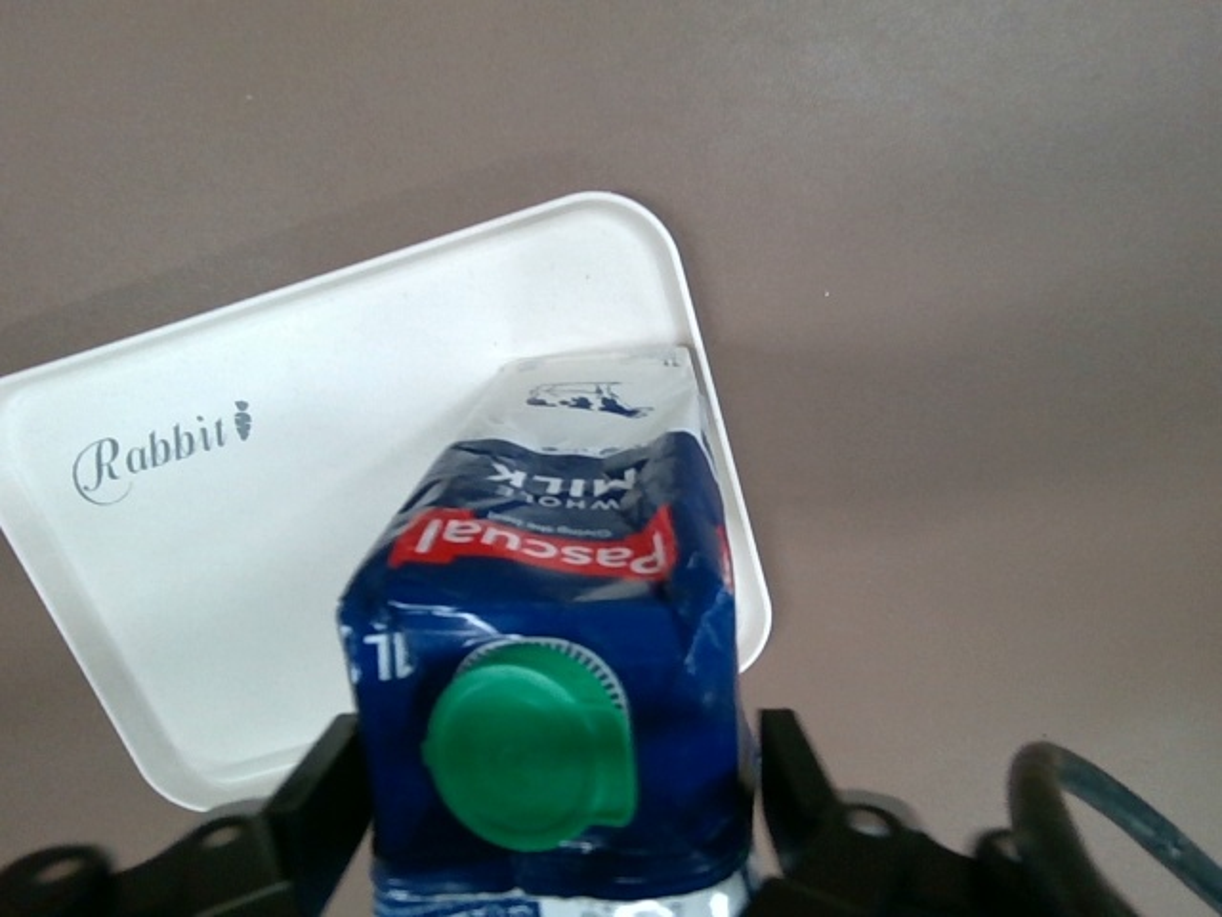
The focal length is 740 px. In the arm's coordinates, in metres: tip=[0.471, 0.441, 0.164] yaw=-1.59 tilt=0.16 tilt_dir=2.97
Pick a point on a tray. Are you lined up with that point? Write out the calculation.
Tray: pixel (230, 574)
Going straight down, the gripper lands at: (567, 730)
Offset right in the image ≈ -0.163 m
Offset up in the image ≈ -0.032 m, ignoring height (the point only appears above the landing spot because of the viewpoint)
Image right, in the arm's axes = (cos(yaw), sin(yaw)) = (cos(-1.59), sin(-1.59)) = (-0.019, -1.000)
Image up, in the arm's axes = (-sin(yaw), cos(yaw)) = (1.000, -0.019)
Move = offset right × image right + offset up × image up = -0.163 × (-0.019, -1.000) + (-0.032) × (1.000, -0.019) = (-0.029, 0.164) m
Target = tip + move = (0.471, 0.441) + (-0.029, 0.164) = (0.442, 0.605) m
Distance to move = √((-0.029)² + 0.164²) = 0.167 m
Lined up (within 0.02 m)? 0.167 ≥ 0.02, so no
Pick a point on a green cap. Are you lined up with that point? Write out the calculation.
Green cap: pixel (526, 746)
Going straight down, the gripper lands at: (567, 730)
Offset right in the image ≈ -0.003 m
Offset up in the image ≈ 0.025 m, ignoring height (the point only appears below the landing spot because of the viewpoint)
Image right, in the arm's axes = (cos(yaw), sin(yaw)) = (cos(-1.59), sin(-1.59)) = (-0.019, -1.000)
Image up, in the arm's axes = (-sin(yaw), cos(yaw)) = (1.000, -0.019)
Move = offset right × image right + offset up × image up = -0.003 × (-0.019, -1.000) + 0.025 × (1.000, -0.019) = (0.025, 0.003) m
Target = tip + move = (0.471, 0.441) + (0.025, 0.003) = (0.496, 0.444) m
Distance to move = √(0.025² + 0.003²) = 0.025 m
Lined up (within 0.02 m)? 0.025 ≥ 0.02, so no
